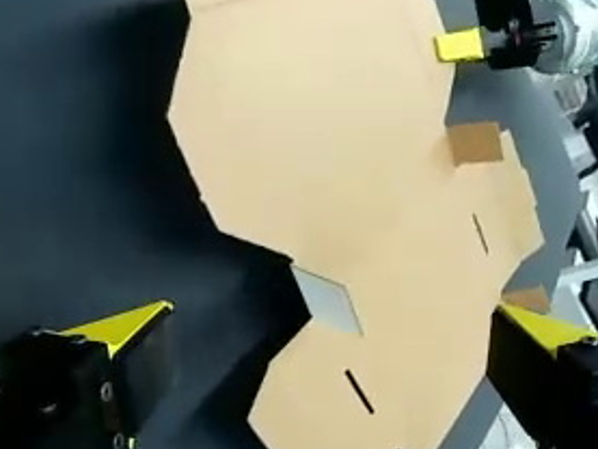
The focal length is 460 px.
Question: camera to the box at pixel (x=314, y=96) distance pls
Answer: Judging by eye, the box at pixel (x=314, y=96) is 25.4 cm from the camera.

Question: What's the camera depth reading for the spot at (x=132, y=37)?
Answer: The spot at (x=132, y=37) is at a depth of 26.5 cm.

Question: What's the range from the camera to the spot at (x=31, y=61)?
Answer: The spot at (x=31, y=61) appears at a camera distance of 22.0 cm.

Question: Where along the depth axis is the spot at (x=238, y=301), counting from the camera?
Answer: The spot at (x=238, y=301) has a depth from the camera of 26.9 cm.

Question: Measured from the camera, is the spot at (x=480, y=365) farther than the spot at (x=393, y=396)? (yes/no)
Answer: Yes.

